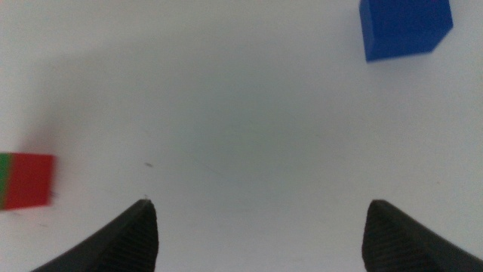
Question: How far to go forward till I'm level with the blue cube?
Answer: ~0.143 m

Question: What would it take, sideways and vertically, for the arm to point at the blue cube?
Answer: right by 0.104 m / up by 0.063 m

